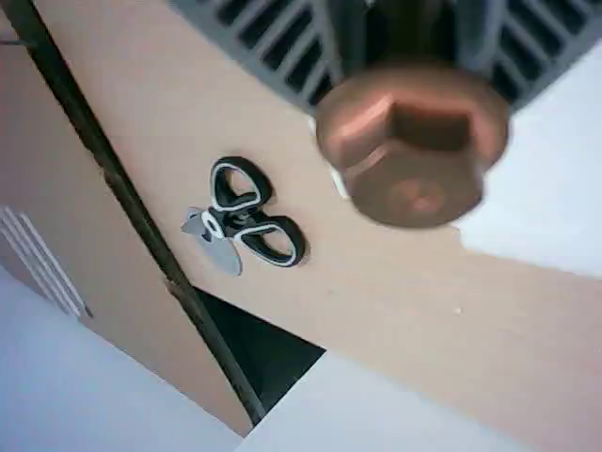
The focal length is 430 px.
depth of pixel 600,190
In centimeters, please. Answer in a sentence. Relative to the camera, pixel 600,190 sits at a depth of 9.3 cm.
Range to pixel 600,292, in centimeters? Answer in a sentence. Pixel 600,292 has a depth from the camera of 10.6 cm.
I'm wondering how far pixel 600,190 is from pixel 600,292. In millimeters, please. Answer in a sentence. Pixel 600,292 and pixel 600,190 are 29 mm apart.
